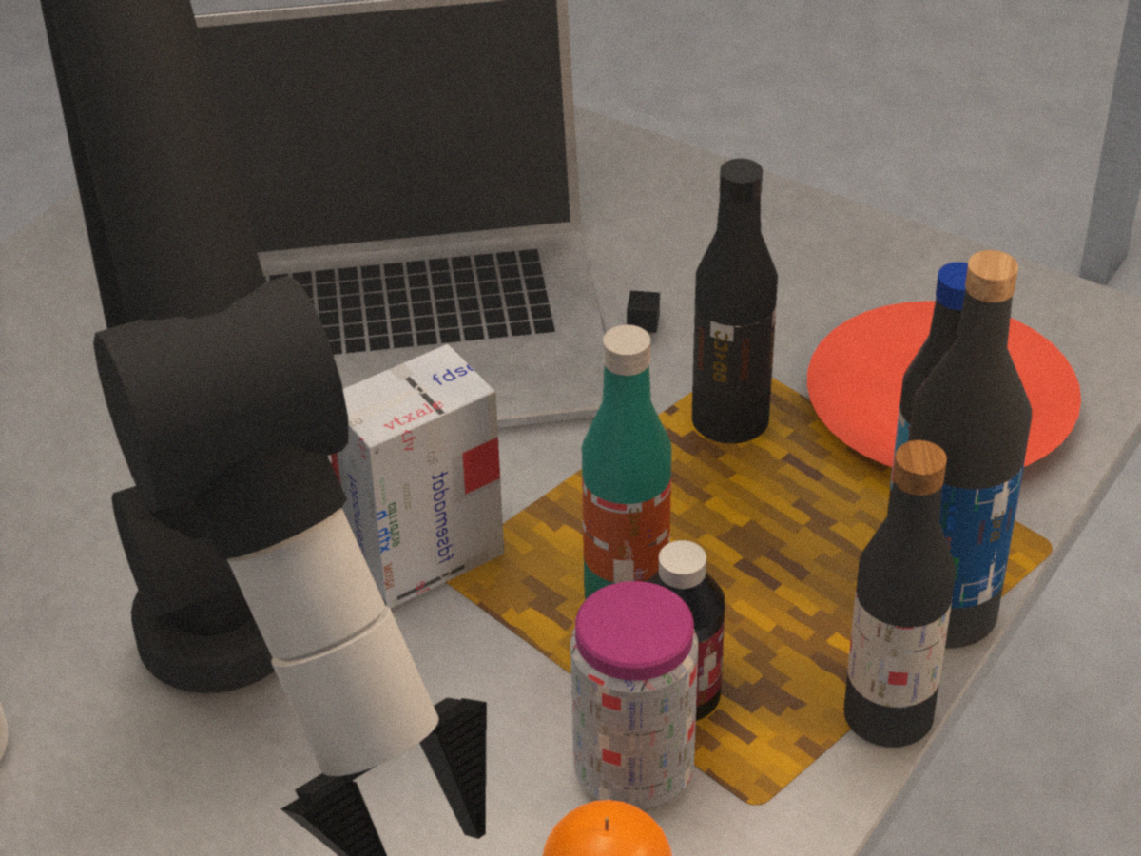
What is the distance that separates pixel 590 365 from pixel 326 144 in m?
0.29

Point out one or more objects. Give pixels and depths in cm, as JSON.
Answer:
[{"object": "bottle", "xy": [735, 315], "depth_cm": 153.1}, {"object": "laptop", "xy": [420, 185], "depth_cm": 176.9}]

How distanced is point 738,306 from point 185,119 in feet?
2.02

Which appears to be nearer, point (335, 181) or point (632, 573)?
point (632, 573)

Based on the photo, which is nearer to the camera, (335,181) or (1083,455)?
(1083,455)

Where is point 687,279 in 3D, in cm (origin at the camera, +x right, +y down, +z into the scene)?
(9.8, -12.4, 177.0)

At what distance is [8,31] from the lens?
3491 millimetres

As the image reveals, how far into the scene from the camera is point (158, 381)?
0.94 metres

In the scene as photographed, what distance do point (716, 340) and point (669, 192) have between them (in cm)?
34.3

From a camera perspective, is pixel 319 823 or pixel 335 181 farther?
pixel 335 181

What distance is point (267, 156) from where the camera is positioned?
1.74m

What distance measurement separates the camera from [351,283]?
1.75 meters

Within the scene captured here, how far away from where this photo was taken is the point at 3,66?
3.41 meters

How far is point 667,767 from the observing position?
1330mm

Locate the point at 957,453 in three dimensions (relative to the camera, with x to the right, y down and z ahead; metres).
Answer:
(0.245, 0.016, 1.338)

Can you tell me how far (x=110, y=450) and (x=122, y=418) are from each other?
66.6 centimetres

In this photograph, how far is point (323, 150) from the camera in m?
1.75

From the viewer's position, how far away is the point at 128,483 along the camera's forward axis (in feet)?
5.23
